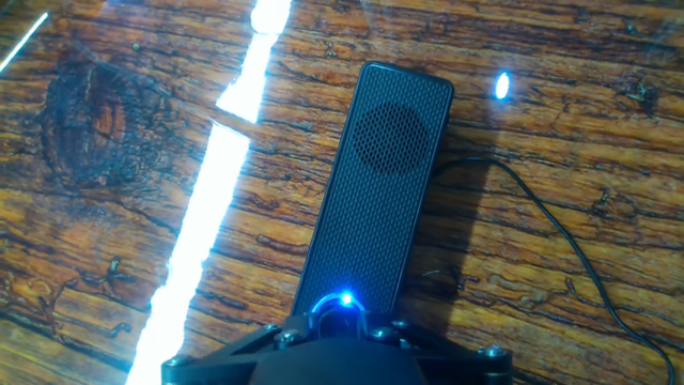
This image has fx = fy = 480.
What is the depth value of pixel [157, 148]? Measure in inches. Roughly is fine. 15
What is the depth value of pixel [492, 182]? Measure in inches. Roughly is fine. 13
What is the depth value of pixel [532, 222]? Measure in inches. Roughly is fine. 13
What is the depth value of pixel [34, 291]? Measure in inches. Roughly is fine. 15
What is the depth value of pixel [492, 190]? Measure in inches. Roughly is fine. 13
